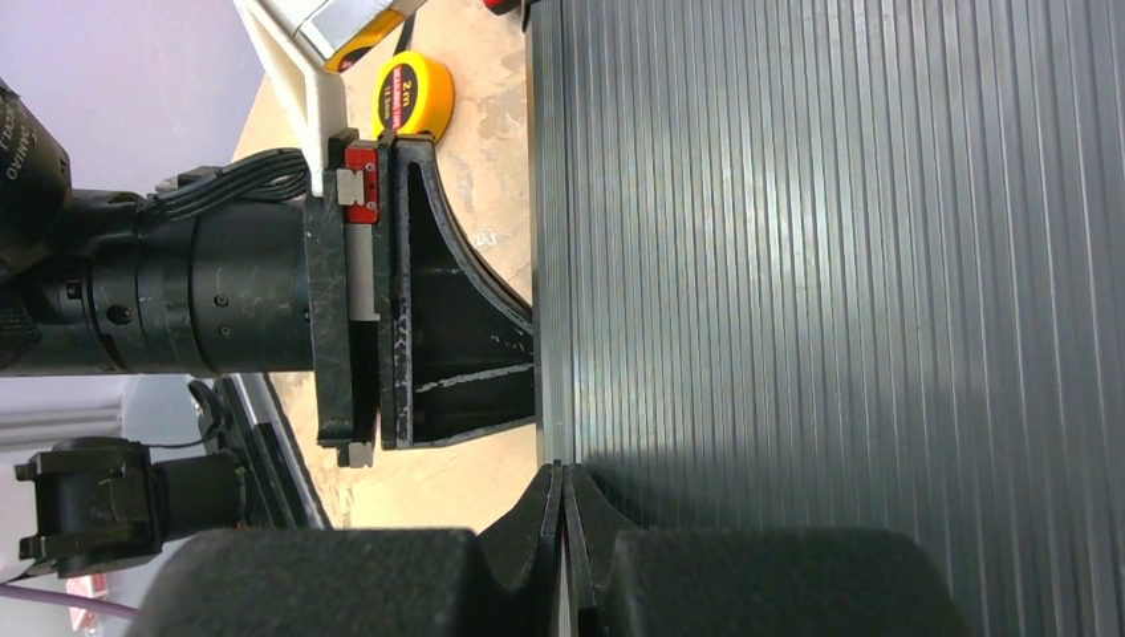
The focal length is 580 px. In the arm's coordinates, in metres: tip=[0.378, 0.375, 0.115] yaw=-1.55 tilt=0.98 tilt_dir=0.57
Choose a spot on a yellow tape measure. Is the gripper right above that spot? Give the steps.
Yellow tape measure: at (413, 97)
Going straight down, the gripper lands at: (567, 466)
Gap right in the image: about -0.177 m
Gap up in the image: about 0.177 m
Image right, in the arm's axes = (cos(yaw), sin(yaw)) = (cos(-1.55), sin(-1.55)) = (0.021, -1.000)
Image up, in the arm's axes = (-sin(yaw), cos(yaw)) = (1.000, 0.021)
Move = gap right * image right + gap up * image up = -0.177 * (0.021, -1.000) + 0.177 * (1.000, 0.021) = (0.173, 0.181) m
Goal = tip + move = (0.378, 0.375) + (0.173, 0.181) = (0.551, 0.556) m
Length of the move = sqrt(0.173^2 + 0.181^2) = 0.250 m
Lined up (within 0.02 m)? 0.250 >= 0.02, so no
